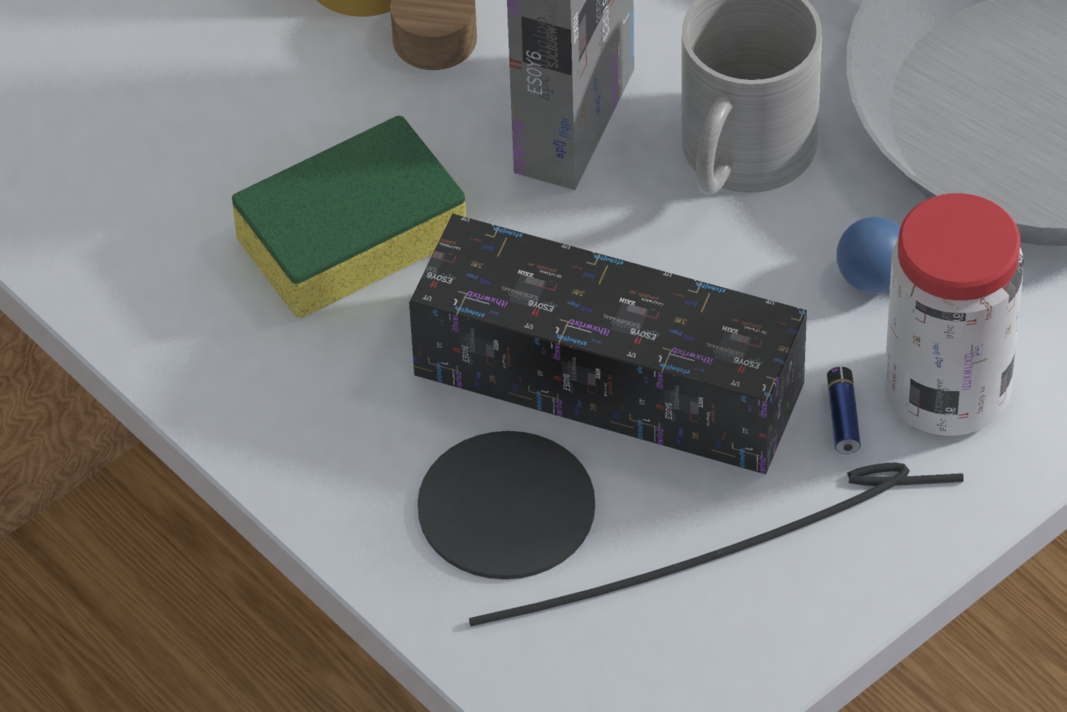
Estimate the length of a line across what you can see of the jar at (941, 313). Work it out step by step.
Physical size: about 6.9 cm
Edges: (889, 310), (1018, 318)
Size in the image = sqrt((1018 - 889)^2 + (318 - 310)^2) = 129 px
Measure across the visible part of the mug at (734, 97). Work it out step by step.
Physical size: about 7.7 cm
Edges: (681, 97), (819, 97)
Size in the image = 819 - 681 = 138 px
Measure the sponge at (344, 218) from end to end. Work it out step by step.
Physical size: about 11.9 cm
Edges: (255, 262), (444, 169)
Size in the image = sqrt((444 - 255)^2 + (262 - 169)^2) = 211 px
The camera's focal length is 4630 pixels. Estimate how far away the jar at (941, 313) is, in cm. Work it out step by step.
Distance = focal length * physical size / size in the image = 4630 * 6.9 / 129 = 247.7 cm
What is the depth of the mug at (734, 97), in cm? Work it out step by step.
Distance = focal length * physical size / size in the image = 4630 * 7.7 / 138 = 258.3 cm
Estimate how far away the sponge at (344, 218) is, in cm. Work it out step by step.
Distance = focal length * physical size / size in the image = 4630 * 11.9 / 211 = 261.1 cm
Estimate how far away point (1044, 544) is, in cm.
252.0
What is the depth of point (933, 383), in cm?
249.3
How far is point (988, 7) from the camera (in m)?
2.719
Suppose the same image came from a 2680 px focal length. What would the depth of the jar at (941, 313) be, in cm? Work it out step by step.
Distance = focal length * physical size / size in the image = 2680 * 6.9 / 129 = 143.3 cm
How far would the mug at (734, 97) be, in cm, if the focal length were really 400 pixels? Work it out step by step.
Distance = focal length * physical size / size in the image = 400 * 7.7 / 138 = 22.3 cm
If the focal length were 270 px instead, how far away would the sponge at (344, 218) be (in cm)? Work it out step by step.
Distance = focal length * physical size / size in the image = 270 * 11.9 / 211 = 15.2 cm
